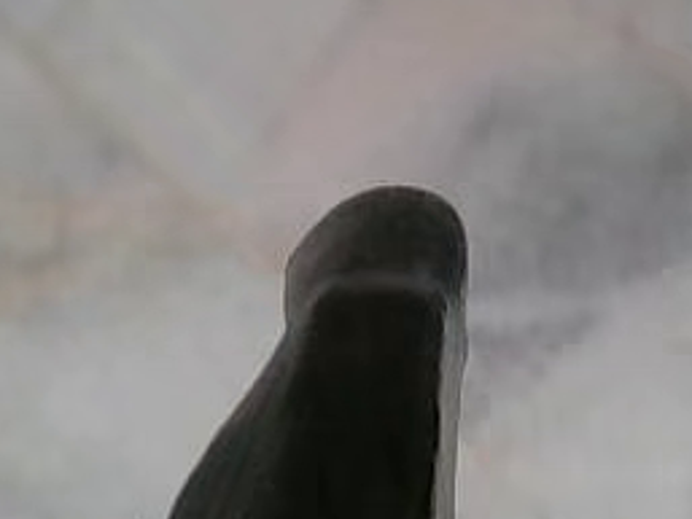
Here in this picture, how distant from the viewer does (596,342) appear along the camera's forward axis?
645 mm

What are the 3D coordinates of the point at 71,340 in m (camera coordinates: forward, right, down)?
(0.723, -0.168, 0.049)

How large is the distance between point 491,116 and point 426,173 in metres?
0.051

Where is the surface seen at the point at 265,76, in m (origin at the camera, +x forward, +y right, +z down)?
(0.647, -0.046, -0.107)

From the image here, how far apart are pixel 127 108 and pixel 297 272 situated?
60.1cm

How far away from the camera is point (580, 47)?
1.972 ft

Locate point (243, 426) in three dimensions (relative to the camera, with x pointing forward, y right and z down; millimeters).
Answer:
(71, -6, 10)

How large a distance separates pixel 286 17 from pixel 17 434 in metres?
0.324

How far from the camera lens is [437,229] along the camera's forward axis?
0.091 m

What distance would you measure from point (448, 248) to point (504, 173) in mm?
549

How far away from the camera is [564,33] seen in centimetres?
60.1

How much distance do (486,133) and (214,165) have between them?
6.46 inches

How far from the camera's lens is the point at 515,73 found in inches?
24.13

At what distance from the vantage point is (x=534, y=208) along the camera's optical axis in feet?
2.070

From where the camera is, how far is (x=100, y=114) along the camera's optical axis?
0.674 meters

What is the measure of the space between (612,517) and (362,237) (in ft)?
2.063

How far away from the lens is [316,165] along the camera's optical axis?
2.144 feet

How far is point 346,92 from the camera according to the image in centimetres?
63.8
